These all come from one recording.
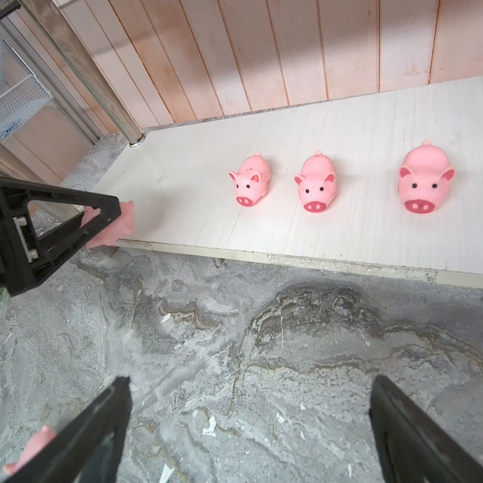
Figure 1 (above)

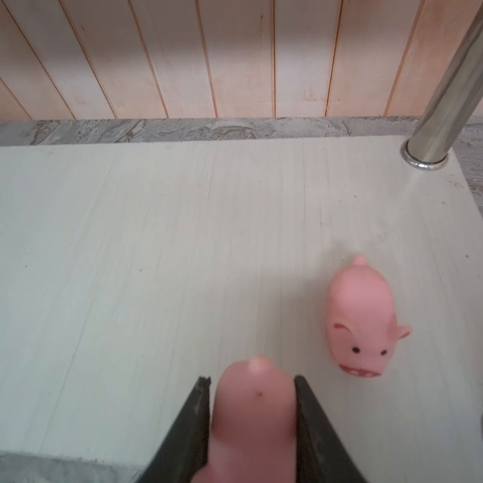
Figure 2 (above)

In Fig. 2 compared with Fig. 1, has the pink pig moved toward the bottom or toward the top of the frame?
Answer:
Toward the bottom.
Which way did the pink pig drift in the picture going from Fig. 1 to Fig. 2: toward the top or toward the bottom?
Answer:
Toward the bottom.
